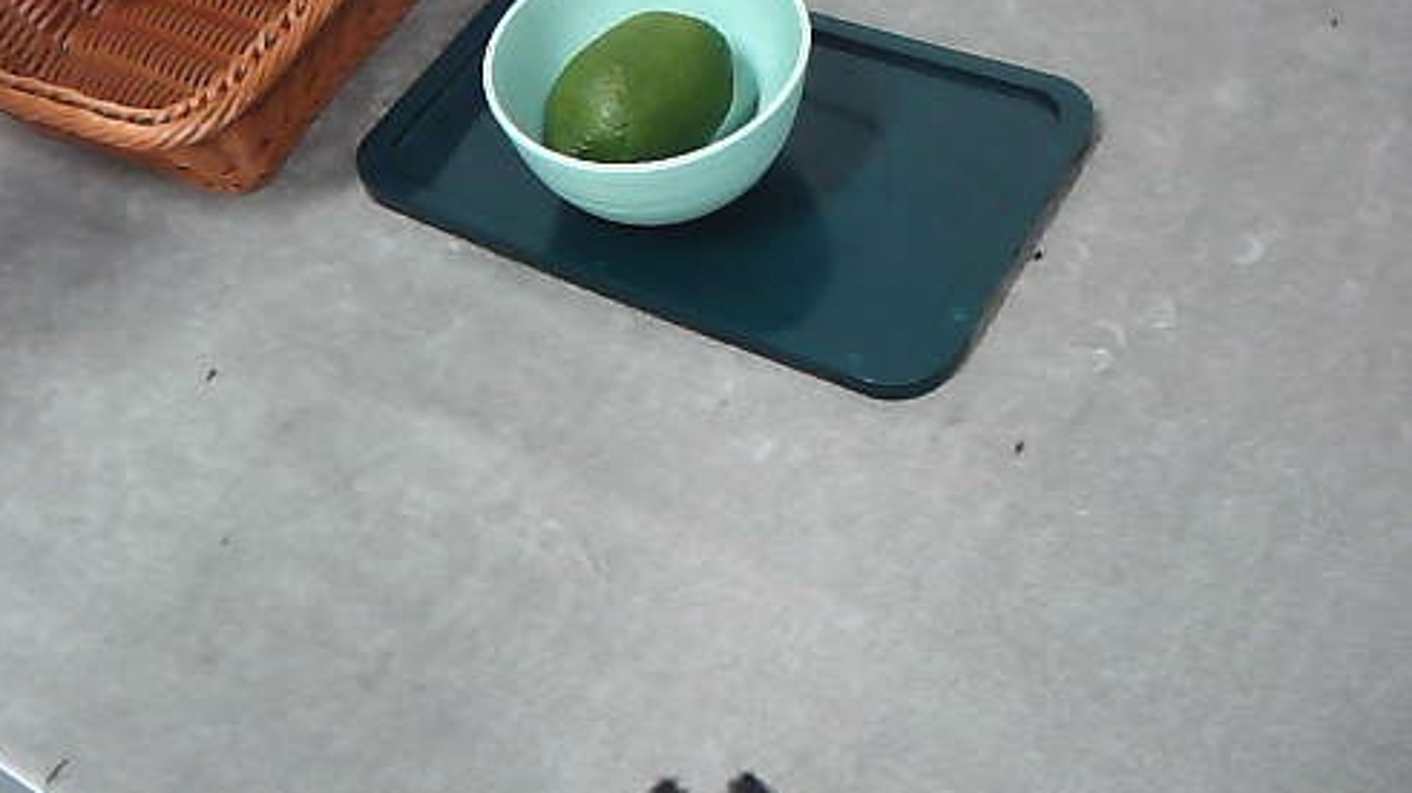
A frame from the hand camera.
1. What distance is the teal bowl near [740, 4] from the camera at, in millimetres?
496 millimetres
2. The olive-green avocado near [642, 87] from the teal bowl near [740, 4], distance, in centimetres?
6.5 centimetres
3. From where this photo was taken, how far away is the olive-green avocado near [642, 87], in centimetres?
46.3 centimetres
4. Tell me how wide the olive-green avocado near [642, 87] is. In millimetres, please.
65 millimetres
